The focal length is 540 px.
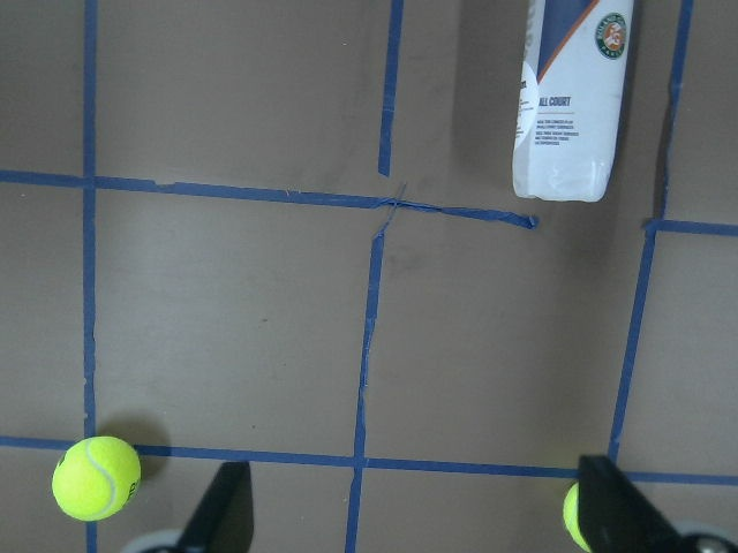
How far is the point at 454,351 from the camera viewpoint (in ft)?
1.585

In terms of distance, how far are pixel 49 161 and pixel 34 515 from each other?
0.330m

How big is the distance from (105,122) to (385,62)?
9.22 inches

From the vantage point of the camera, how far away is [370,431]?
1.624ft

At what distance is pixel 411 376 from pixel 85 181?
32.5 cm

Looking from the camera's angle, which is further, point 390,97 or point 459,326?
point 459,326

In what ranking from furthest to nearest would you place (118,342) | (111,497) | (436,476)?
(436,476) → (118,342) → (111,497)

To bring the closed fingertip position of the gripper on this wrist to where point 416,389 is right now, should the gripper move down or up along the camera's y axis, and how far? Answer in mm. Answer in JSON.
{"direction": "down", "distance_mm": 44}

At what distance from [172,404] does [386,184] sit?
27.5 cm

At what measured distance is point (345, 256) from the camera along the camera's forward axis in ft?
1.523

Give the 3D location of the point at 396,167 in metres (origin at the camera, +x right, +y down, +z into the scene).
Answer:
(0.021, -0.093, 0.451)

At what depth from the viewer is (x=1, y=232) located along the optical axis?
1.481 ft

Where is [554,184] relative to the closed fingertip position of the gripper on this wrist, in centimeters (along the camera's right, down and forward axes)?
(12.2, -12.6, 23.2)

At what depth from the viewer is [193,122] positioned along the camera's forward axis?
44.0 centimetres

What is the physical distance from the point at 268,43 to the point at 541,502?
481 mm

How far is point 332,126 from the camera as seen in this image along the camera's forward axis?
0.444 metres

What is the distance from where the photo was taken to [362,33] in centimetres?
43.1

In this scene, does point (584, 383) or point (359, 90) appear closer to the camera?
point (359, 90)

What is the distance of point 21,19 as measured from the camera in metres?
0.421

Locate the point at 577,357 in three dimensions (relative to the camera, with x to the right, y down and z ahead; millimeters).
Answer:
(188, 72, 487)

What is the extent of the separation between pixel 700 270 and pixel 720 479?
0.692 feet

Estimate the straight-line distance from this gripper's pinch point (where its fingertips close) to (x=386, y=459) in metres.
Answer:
0.358

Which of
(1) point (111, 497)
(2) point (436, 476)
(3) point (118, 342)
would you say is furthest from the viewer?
(2) point (436, 476)

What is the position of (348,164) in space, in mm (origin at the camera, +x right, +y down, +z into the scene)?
(-18, -96, 449)

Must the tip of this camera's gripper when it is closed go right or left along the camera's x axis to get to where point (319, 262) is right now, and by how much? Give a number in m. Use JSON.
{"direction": "left", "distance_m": 0.056}

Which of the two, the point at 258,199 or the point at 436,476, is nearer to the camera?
the point at 258,199

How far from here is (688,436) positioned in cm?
50.5
